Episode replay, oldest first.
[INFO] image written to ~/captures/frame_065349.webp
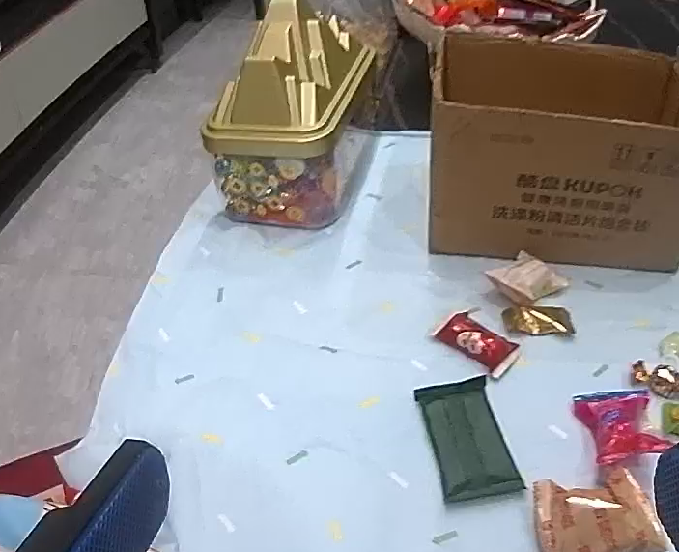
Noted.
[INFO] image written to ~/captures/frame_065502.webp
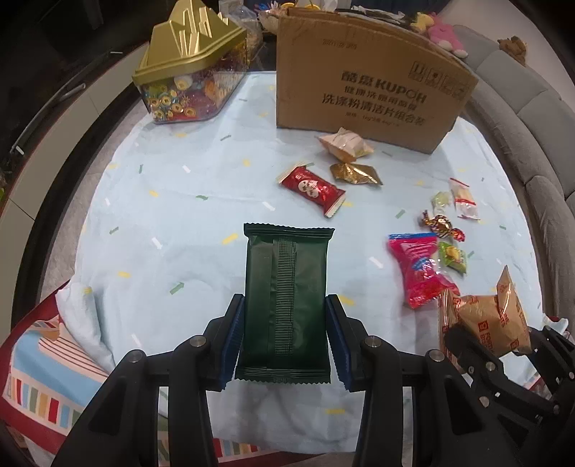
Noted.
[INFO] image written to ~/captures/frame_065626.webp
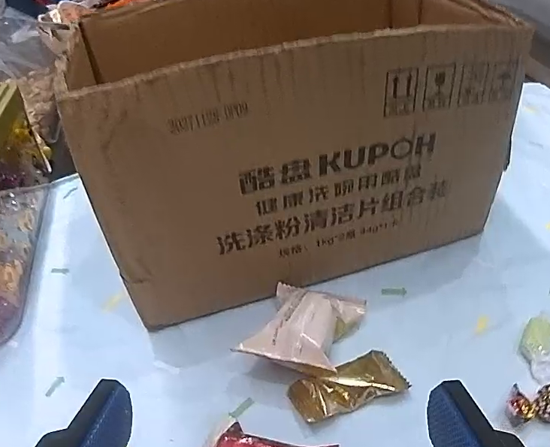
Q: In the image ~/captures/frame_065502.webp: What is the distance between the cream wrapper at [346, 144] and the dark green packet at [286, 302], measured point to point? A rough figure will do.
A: About 7 inches
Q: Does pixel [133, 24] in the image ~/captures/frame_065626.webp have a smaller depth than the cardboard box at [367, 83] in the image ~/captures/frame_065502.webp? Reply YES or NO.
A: NO
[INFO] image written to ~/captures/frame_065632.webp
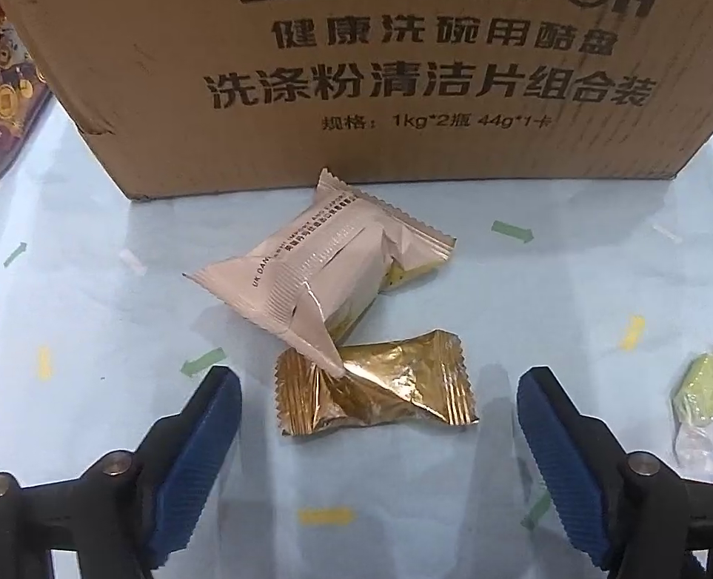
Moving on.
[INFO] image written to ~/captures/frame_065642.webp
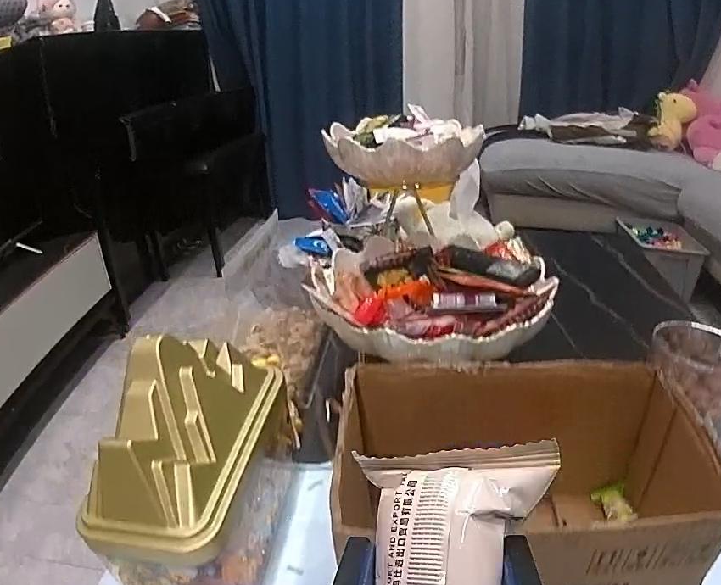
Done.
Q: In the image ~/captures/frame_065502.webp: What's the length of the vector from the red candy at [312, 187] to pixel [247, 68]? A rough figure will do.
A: About 14 inches
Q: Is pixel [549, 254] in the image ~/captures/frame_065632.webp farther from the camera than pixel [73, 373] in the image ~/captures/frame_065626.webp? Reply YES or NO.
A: NO
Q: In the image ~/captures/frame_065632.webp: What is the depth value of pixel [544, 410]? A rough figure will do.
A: About 4 inches
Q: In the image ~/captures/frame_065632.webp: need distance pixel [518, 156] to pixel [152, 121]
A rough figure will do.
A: About 5 inches
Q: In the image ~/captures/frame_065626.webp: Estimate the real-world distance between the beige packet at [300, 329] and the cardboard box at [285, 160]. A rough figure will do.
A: About 3 inches
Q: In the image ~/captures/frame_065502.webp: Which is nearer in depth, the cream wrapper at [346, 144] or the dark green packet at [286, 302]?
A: The dark green packet
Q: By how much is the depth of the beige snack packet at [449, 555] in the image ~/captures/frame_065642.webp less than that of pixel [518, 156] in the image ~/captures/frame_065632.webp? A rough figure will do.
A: 2 inches
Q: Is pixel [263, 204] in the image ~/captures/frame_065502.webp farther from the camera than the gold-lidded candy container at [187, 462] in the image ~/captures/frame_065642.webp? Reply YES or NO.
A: NO
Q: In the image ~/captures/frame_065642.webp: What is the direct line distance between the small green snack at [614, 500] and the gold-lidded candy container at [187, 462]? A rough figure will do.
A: About 13 inches
